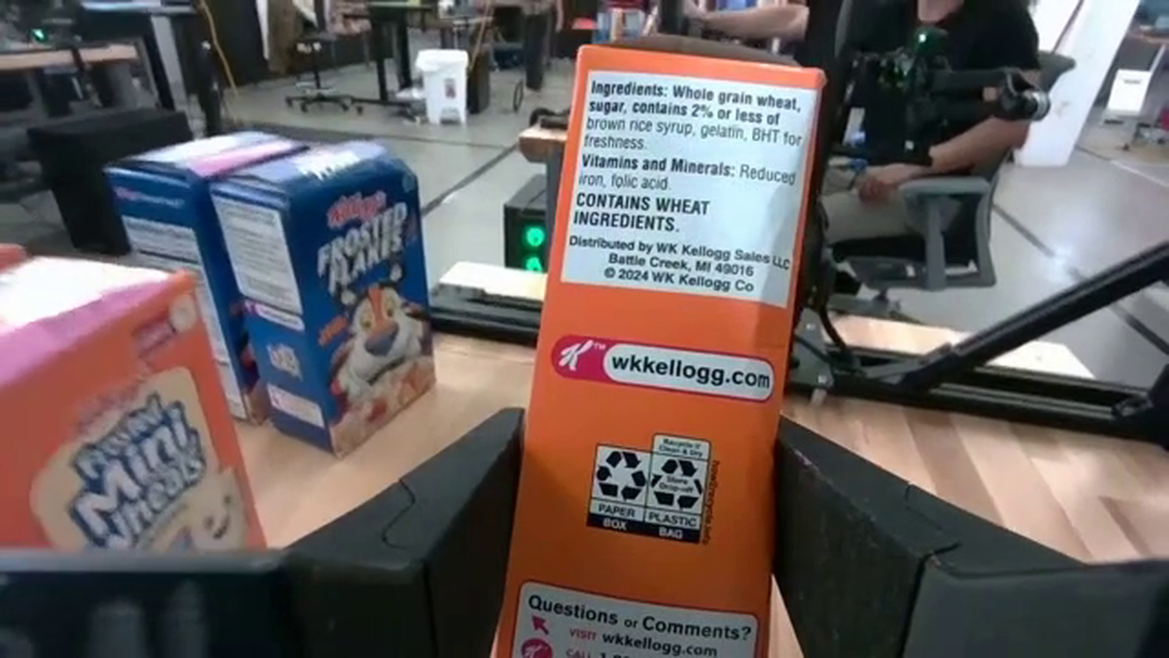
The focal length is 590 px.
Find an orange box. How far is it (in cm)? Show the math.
Location: (643, 536)
Endpoints: (538, 349), (784, 374)
Span in pixels = √((784 − 538)² + (374 − 349)²) = 247 px
Actual span ≈ 3.7 cm
Distance = focal length × actual span / span in pixels = 590 × 3.7 / 247 = 8.8 cm
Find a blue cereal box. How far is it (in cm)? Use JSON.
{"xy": [318, 209], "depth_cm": 22.5}
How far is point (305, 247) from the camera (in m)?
0.224
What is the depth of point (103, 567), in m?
0.036
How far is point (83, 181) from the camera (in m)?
2.620
